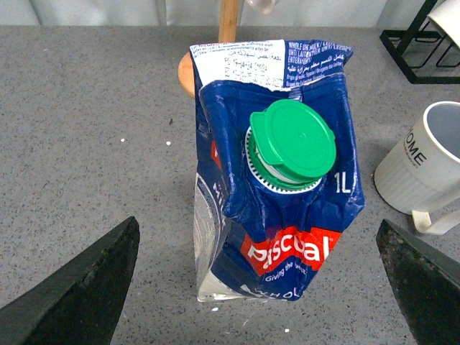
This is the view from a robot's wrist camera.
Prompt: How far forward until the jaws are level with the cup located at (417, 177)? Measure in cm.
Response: approximately 15.3cm

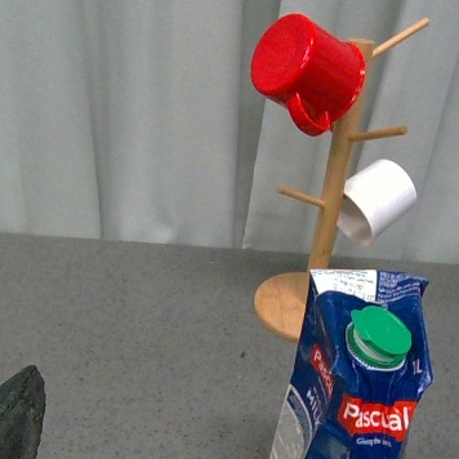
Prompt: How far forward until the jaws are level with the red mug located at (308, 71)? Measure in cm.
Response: approximately 34.5cm

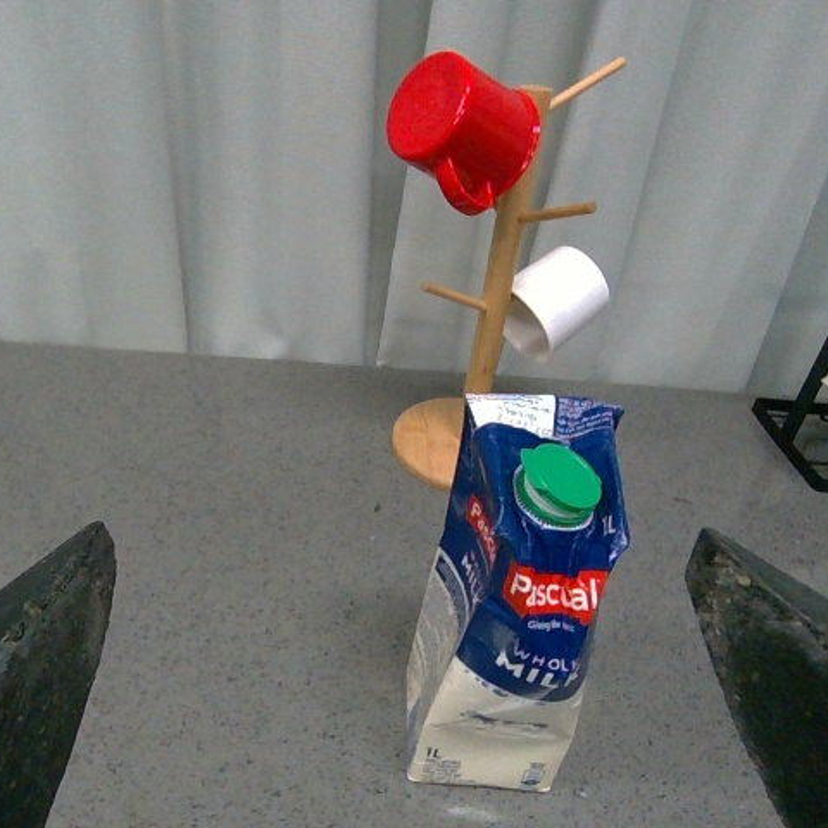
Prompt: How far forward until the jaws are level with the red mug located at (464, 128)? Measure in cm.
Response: approximately 34.6cm

